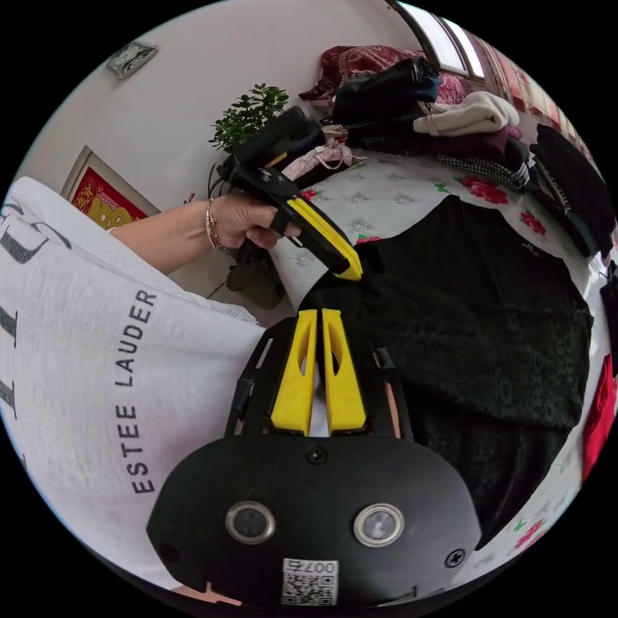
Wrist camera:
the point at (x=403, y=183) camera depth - 36 cm
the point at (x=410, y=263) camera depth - 26 cm
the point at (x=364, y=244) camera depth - 29 cm
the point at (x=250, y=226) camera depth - 18 cm
